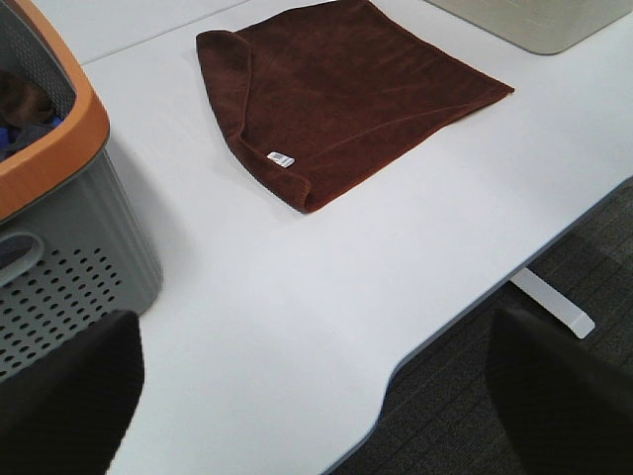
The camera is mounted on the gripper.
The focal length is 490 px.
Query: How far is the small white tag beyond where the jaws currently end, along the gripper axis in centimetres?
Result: 40.8 centimeters.
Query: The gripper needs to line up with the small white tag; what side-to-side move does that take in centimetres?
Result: 3.1 centimeters to the left.
